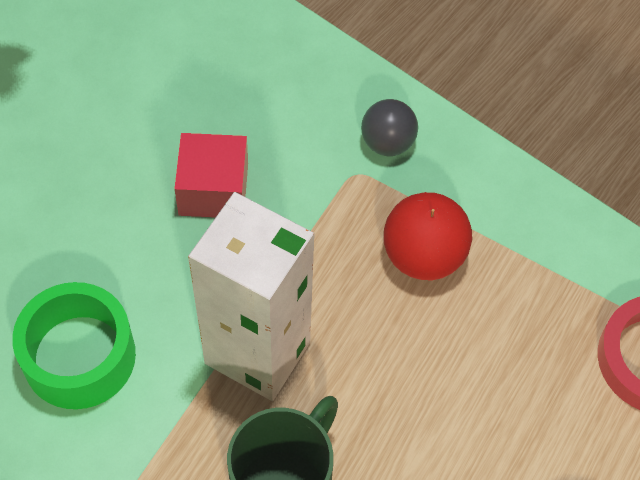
Q1. Would the block @ (209, 172) go between two walls 3 cm apart? True or false?
A1. False.

Q2. Does the ball measure less than 2.1 cm from side to side? True or false?
A2. False.

Q3. The box @ (253, 294) or the ball: which one is farther away from the camera?
A3. The ball.

